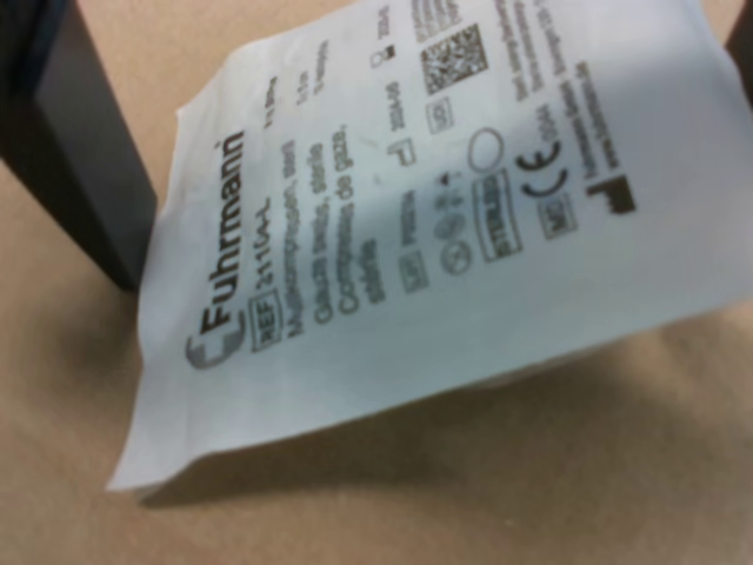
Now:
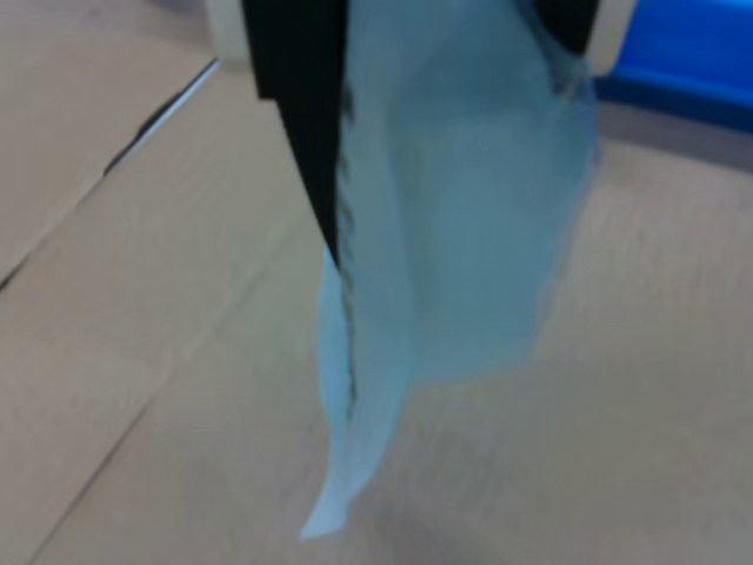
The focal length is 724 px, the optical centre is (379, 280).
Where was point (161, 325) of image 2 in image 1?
out of view
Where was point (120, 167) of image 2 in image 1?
out of view
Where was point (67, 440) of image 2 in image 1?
out of view
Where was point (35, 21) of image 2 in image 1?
out of view
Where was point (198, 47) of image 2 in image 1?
out of view
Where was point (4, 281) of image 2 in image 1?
out of view
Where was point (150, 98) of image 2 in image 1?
out of view
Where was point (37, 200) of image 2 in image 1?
out of view
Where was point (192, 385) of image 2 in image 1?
out of view
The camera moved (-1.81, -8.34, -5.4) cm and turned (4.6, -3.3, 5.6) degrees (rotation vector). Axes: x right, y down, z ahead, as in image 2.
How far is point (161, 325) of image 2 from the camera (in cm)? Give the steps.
Match in image 1: out of view, so can't triangulate
Depth by eye: about 23.9 cm
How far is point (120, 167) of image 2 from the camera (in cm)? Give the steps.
Match in image 1: out of view, so can't triangulate
Depth by eye: about 28.4 cm
